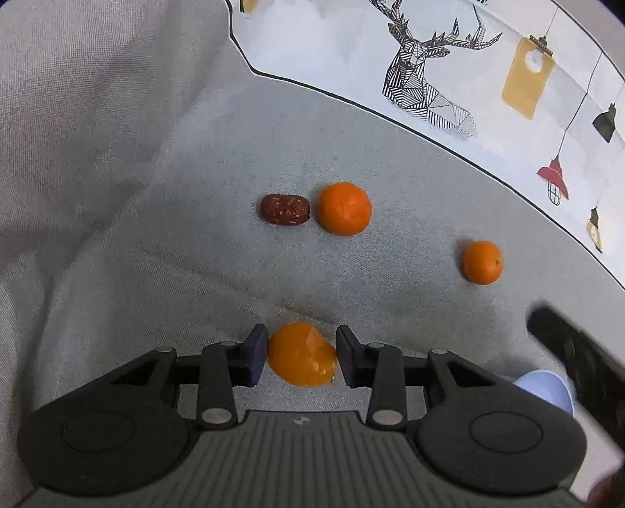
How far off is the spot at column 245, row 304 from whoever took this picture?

Approximately 18.2cm.

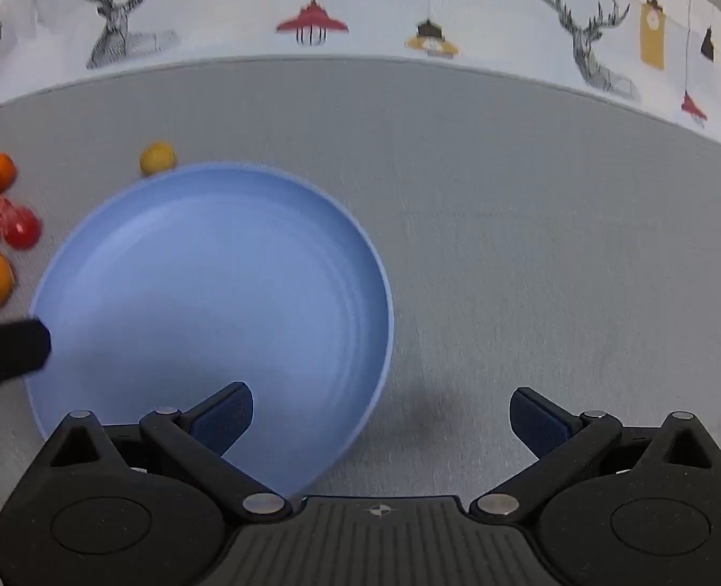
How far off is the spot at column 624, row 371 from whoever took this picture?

Approximately 17.4cm.

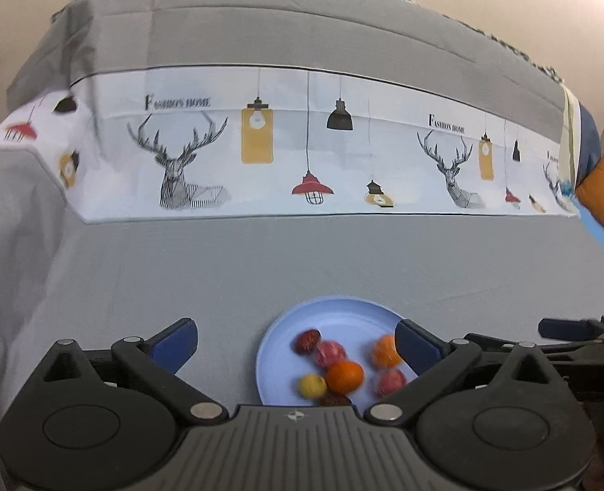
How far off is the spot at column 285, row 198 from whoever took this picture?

Approximately 54.8cm.

